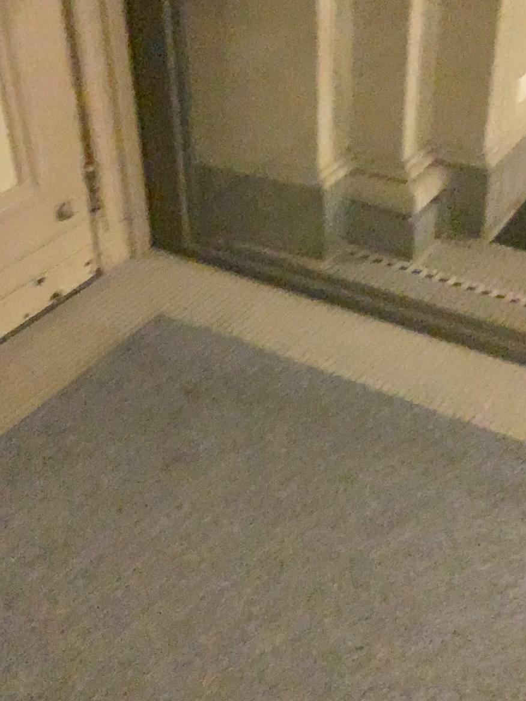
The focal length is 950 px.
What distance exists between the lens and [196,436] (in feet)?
7.18

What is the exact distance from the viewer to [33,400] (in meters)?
2.32

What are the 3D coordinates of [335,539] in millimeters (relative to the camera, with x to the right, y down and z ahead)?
(146, 374, 1924)

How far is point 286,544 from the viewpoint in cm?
192

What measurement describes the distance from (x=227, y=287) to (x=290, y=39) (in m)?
0.70

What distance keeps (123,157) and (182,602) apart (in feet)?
4.49

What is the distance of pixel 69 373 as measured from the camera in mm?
2390

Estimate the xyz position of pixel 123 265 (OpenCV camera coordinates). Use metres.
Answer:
(-0.40, -0.25, 2.81)

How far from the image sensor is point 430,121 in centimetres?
269

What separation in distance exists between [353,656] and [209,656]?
0.25 metres

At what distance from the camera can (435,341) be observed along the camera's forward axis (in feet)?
8.05

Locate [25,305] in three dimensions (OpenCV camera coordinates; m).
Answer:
(-0.62, -0.12, 2.54)

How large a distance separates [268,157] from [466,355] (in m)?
0.84

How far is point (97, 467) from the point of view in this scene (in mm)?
2120

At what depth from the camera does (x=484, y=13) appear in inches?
101

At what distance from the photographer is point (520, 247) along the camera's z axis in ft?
9.37
